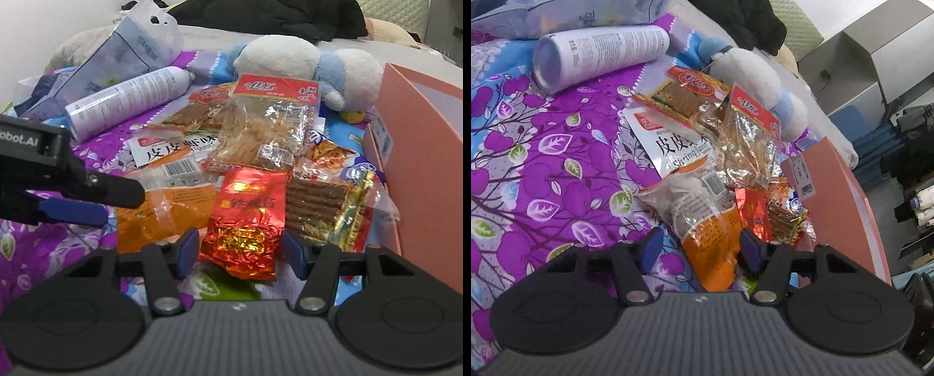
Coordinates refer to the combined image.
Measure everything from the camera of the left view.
sensor-to-biscuit pack at <323, 207> distance (centimetres):
18.6
camera-nearest of the spot at <305, 72> and the orange packet at <163, 214>:
orange packet at <163, 214>
range to the spot at <253, 94> (centimetres):
28.4
the spot at <244, 48> camera range (centimetres):
37.0
